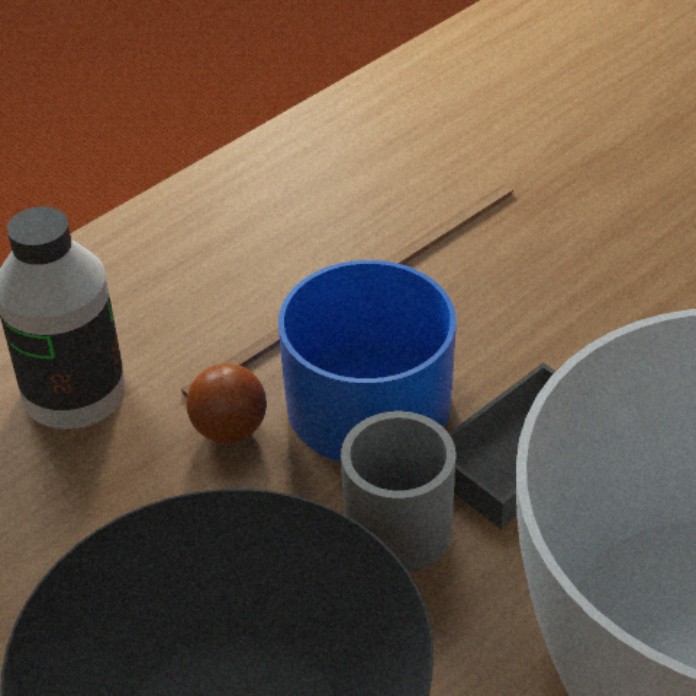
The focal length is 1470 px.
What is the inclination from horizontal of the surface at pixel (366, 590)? 57°
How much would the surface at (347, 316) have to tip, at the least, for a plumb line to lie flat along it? 1°
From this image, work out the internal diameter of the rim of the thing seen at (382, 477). 5 cm
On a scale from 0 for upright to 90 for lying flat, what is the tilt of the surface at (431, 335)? 1°
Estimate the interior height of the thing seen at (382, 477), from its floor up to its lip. 6 cm
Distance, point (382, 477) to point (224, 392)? 9 cm
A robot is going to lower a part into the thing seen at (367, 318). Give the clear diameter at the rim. 9 cm
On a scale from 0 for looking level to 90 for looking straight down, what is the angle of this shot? 45°
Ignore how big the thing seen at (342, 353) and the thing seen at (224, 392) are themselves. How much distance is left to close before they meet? 1 cm
